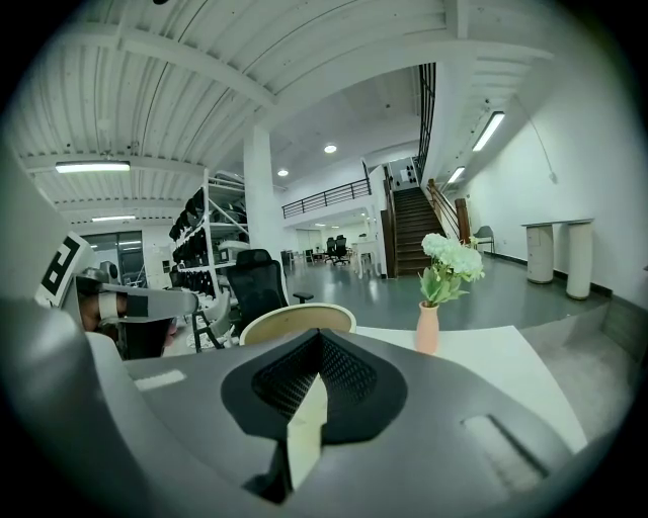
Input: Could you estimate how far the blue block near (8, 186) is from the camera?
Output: not in frame
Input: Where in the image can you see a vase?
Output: (429, 329)
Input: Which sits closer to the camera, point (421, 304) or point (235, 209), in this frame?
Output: point (421, 304)
